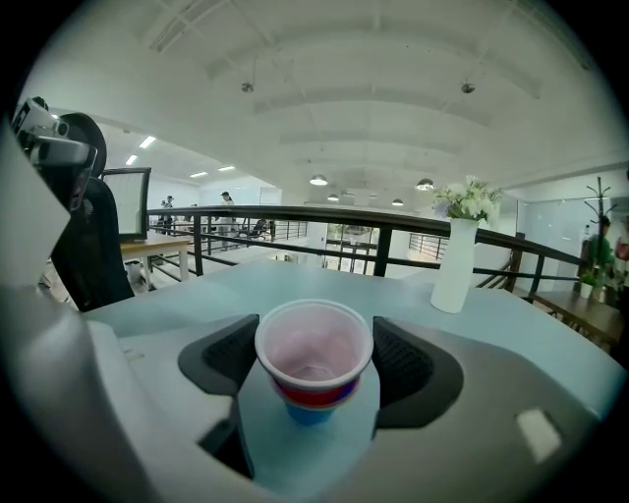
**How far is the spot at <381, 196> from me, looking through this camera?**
Around 6.51 metres.

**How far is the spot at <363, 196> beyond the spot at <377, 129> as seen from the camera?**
Around 3.36 metres.

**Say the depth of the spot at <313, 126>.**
Around 3.58 metres.

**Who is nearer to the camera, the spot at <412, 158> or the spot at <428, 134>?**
The spot at <428, 134>.

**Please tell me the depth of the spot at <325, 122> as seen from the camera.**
Around 3.39 metres.

